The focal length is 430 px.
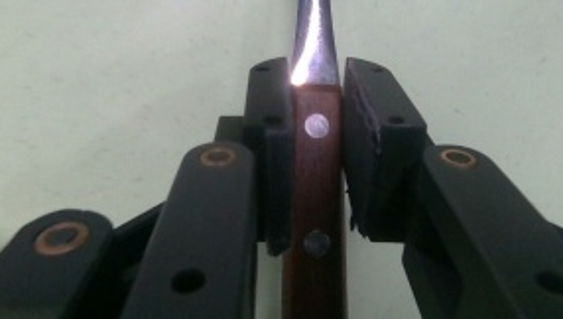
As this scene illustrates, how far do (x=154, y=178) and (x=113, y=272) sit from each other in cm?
5.1

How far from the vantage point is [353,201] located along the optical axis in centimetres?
9.4

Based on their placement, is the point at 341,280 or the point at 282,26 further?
the point at 282,26

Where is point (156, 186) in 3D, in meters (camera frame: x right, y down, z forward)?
(-0.033, 0.007, 0.115)

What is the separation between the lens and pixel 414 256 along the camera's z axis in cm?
8.3

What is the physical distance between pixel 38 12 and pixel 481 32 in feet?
0.427

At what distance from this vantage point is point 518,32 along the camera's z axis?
135 millimetres

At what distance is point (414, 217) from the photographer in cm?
8.3

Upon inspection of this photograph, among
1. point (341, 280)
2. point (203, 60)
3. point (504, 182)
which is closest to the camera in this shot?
point (504, 182)

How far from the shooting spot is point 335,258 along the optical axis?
9.8 cm

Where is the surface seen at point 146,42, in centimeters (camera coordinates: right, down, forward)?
(-3.7, -3.2, 11.6)

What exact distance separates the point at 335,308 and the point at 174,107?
66mm

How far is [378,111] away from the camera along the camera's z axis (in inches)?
3.28

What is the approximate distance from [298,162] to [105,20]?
0.217 ft

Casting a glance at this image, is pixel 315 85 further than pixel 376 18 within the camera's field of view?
No

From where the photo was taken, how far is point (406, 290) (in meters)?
0.125

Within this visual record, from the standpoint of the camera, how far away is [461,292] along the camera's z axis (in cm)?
6.8

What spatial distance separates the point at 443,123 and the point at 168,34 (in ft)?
0.279

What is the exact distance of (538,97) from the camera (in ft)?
0.442

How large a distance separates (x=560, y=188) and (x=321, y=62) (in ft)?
0.296

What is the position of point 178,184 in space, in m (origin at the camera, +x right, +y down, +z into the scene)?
(-0.017, 0.004, 0.072)

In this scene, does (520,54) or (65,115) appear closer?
(65,115)

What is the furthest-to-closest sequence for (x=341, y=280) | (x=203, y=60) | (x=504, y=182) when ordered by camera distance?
(x=203, y=60) > (x=341, y=280) > (x=504, y=182)
